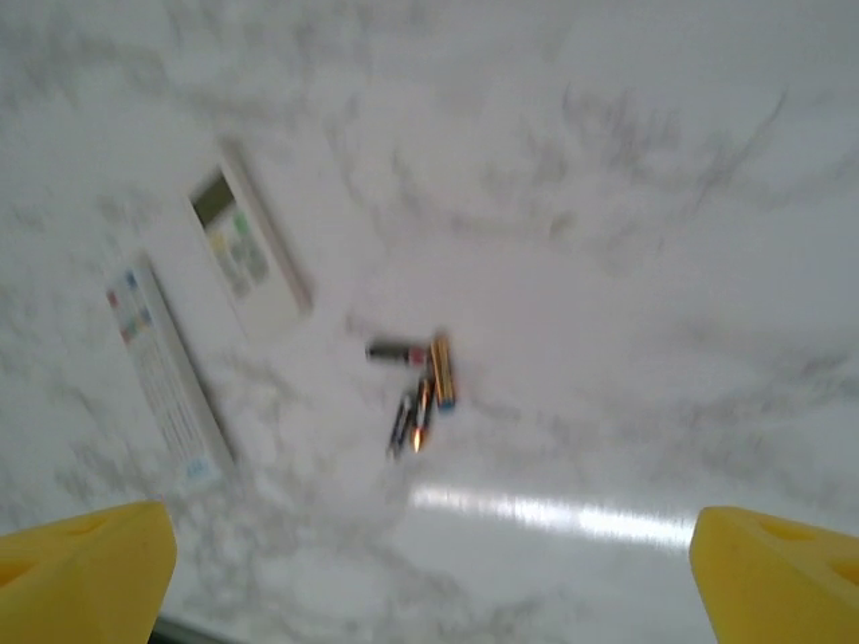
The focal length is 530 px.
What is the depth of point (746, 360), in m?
0.240
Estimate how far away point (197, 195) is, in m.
0.378
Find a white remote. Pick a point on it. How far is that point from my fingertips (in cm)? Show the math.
Where the fingertips would meet: at (432, 530), depth ≈ 9.3 cm
White remote: at (148, 329), depth ≈ 40.5 cm
Forward = object depth − fingertip depth = 40.5 − 9.3 = 31.2 cm
Right of the fingertips ≈ -21.7 cm
Down from the fingertips ≈ -3.4 cm
Straight-line distance = √(forward² + right² + down²) = √(31.2² + (-21.7)² + (-3.4)²) = 38.2 cm
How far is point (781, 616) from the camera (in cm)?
7.1
